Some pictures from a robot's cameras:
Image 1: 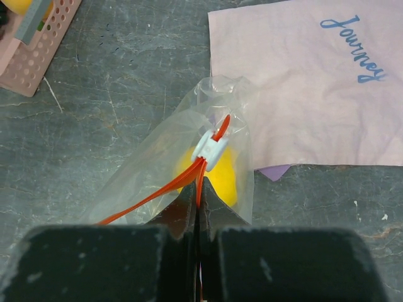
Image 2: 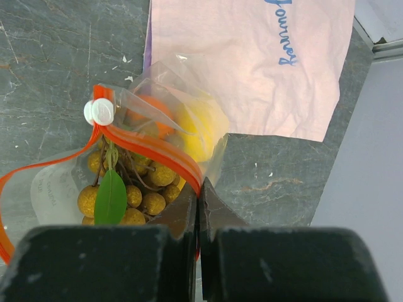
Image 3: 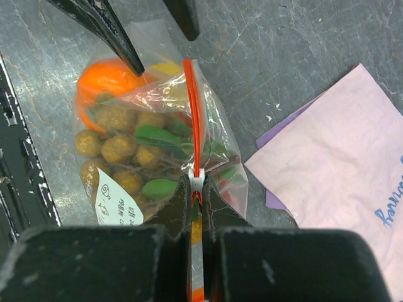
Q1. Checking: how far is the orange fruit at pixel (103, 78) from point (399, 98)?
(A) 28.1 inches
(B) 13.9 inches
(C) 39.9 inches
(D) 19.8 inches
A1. D

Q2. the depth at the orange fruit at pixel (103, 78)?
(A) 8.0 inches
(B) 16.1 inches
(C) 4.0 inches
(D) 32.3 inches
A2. A

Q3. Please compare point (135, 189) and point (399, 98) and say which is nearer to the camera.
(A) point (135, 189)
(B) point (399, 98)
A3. A

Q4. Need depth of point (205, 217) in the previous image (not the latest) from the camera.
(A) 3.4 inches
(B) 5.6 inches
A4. A

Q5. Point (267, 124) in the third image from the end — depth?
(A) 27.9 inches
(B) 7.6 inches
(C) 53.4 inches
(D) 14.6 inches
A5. D

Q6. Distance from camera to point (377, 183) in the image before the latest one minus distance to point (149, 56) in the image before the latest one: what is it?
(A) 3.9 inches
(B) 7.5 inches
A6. B

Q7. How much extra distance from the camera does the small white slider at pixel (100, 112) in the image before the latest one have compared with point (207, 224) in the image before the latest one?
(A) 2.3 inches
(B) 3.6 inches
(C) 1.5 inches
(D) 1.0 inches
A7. A

